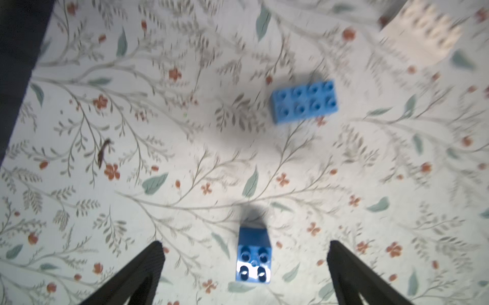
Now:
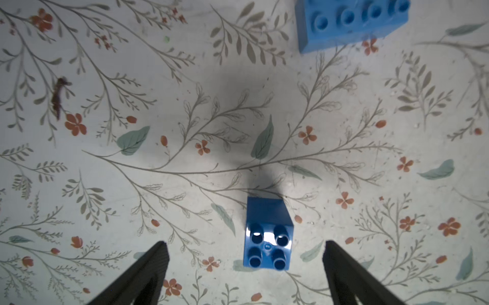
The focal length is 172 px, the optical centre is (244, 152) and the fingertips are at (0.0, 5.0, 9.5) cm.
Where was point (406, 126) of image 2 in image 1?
[351, 173]
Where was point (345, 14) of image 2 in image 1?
[299, 106]
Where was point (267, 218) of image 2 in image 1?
[253, 243]
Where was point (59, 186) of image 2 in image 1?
[91, 220]
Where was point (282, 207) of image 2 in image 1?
[265, 234]
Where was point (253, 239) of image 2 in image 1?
[242, 258]
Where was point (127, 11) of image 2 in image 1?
[159, 97]
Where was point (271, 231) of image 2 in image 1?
[256, 253]
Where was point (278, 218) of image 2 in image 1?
[262, 242]
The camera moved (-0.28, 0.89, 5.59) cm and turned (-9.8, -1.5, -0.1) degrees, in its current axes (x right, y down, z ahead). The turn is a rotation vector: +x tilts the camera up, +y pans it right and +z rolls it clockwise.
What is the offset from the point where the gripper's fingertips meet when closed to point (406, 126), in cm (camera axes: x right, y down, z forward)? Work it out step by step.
Same point in image 1: (351, 173)
Lens distortion: small
Without the rotation = (351, 173) rotated by (9.8, 1.5, 0.1) degrees = (357, 144)
Parallax in x = 357 - 406 = -49 px
Pixels from centre = 357 - 244 = 113 px
Depth = (focal length * move right - pixels from centre * move ahead) / parallax = (172 * (-0.28) - 113 * 5.59) / (-49) = (-48.16 - 631.67) / (-49) = -679.83 / (-49) = 13.9 cm
Right of the camera = (x - centre x) * depth / focal length = (406 - 244) * 13.9 / 172 = 13.1 cm
Down from the camera = (y - centre y) * depth / focal length = (126 - 152) * 13.9 / 172 = -2.1 cm
From the fingertips = (right, down, depth) - fingertips = (13.1, -2.1, 13.9) - (0.0, 5.0, 9.5) = (13.1, -7.1, 4.4) cm
Is that point where the fingertips would close? no
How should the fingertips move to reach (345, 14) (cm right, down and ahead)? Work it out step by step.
Same point in image 1: (299, 106)
Lens distortion: small
Without the rotation = (299, 106) rotated by (9.8, 1.5, 0.1) degrees = (308, 72)
Parallax in y = 72 - 14 = 58 px
Pixels from centre = 72 - 152 = -80 px
Depth = (focal length * move down - pixels from centre * move ahead) / parallax = (172 * 0.89 - (-80) * 5.59) / 58 = (153.08 - (-447.2)) / 58 = 600.28 / 58 = 10.3 cm
Right of the camera ≈ 6.1 cm
Down from the camera ≈ -7.8 cm
From the fingertips = (right, down, depth) - fingertips = (6.1, -7.8, 10.3) - (0.0, 5.0, 9.5) = (6.1, -12.8, 0.8) cm
Is that point where the fingertips would close? no
